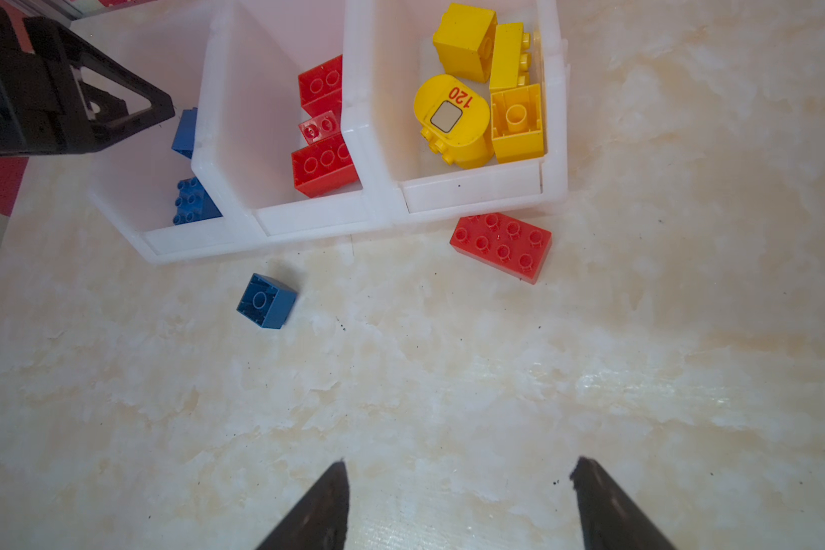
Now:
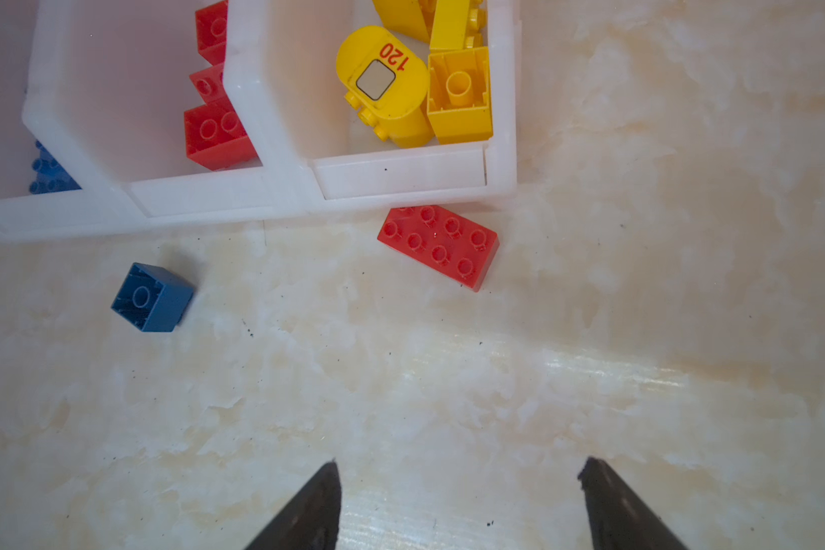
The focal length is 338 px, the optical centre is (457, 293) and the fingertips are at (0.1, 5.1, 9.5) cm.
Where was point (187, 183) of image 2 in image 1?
[300, 207]
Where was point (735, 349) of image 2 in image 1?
[772, 322]
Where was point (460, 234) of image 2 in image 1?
[519, 235]
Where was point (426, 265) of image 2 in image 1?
[492, 263]
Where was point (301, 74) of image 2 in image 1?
[393, 117]
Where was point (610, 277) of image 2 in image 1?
[652, 265]
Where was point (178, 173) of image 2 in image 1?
[291, 200]
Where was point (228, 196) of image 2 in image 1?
[333, 215]
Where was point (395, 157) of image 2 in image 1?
[467, 175]
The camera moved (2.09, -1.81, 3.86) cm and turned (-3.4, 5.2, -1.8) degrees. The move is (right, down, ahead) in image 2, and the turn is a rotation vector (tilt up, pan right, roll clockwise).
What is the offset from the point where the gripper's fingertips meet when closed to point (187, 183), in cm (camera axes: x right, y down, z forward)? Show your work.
Same point in image 1: (300, 207)
Lens distortion: small
With the camera's turn undone = (300, 207) rotated by (3.4, -5.2, 1.8) degrees = (261, 175)
Disparity in x = 261 - 187 = 74 px
Pixels from centre = 261 - 457 = -196 px
Depth = (focal length * move right - pixels from centre * move ahead) / disparity = (338 * 2.09 - (-196) * 3.86) / 74 = (706.42 - (-756.56)) / 74 = 1462.98 / 74 = 19.8 cm
Right of the camera ≈ -15.9 cm
Down from the camera ≈ -6.0 cm
From the fingertips = (right, down, depth) - fingertips = (-15.9, -6.0, 19.8) - (0.1, 5.1, 9.5) = (-16.0, -11.1, 10.3) cm
Between the fingers? no
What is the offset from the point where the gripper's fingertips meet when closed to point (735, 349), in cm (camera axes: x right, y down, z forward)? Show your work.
Same point in image 1: (772, 322)
Lens distortion: small
With the camera's turn undone = (772, 322) rotated by (3.4, -5.2, 1.8) degrees = (717, 309)
Disparity in y = 309 - 349 = -40 px
Pixels from centre = 309 - 293 = 16 px
Depth = (focal length * move down - pixels from centre * move ahead) / disparity = (338 * (-1.81) - 16 * 3.86) / (-40) = (-611.78 - 61.76) / (-40) = -673.54 / (-40) = 16.8 cm
Right of the camera = (x - centre x) * depth / focal length = (735 - 457) * 16.8 / 338 = 13.8 cm
Down from the camera = (y - centre y) * depth / focal length = (349 - 293) * 16.8 / 338 = 2.8 cm
From the fingertips = (right, down, depth) - fingertips = (13.8, 2.8, 16.8) - (0.1, 5.1, 9.5) = (13.7, -2.3, 7.3) cm
Between the fingers? no
